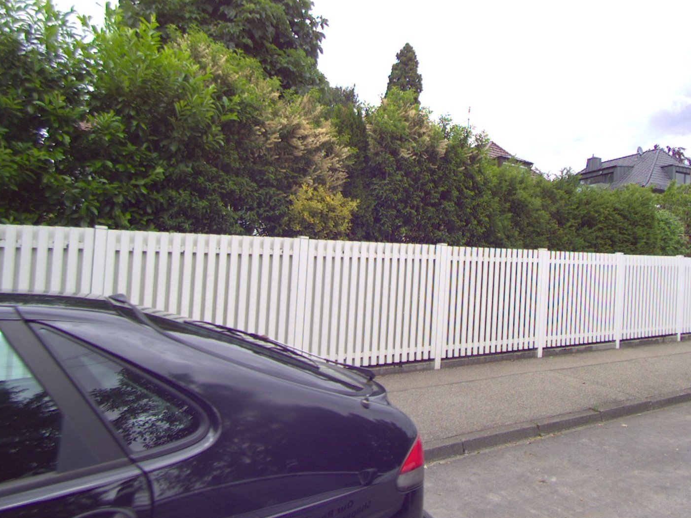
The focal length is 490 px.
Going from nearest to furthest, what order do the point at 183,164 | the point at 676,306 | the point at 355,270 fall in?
the point at 183,164 < the point at 355,270 < the point at 676,306

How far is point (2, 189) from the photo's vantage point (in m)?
5.02

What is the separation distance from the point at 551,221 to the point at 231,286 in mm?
6122

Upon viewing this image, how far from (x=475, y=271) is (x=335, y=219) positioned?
7.85ft

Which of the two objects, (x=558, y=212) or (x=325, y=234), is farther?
(x=558, y=212)

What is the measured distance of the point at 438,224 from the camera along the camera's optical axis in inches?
334

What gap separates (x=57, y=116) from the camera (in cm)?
453

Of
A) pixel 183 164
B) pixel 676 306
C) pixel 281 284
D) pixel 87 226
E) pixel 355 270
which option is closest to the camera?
pixel 87 226

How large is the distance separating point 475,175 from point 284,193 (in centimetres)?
320

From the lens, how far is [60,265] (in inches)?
174

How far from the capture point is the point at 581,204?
9.30 metres

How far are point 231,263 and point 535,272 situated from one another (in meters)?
5.00

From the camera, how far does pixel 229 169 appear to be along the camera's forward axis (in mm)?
5598

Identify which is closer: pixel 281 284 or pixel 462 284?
pixel 281 284

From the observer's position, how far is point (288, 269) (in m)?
5.59

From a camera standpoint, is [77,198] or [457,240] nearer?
[77,198]

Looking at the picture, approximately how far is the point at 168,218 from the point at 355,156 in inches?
99.9

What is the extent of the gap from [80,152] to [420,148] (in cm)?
416

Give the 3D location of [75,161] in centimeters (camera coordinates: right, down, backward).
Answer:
(-272, -95, -486)

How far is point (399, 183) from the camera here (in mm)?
6498

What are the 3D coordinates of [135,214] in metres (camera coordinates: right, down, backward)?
(-2.19, -0.45, -5.05)

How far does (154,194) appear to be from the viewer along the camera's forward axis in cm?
509

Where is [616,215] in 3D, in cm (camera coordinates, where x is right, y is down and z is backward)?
(547, -85, -992)
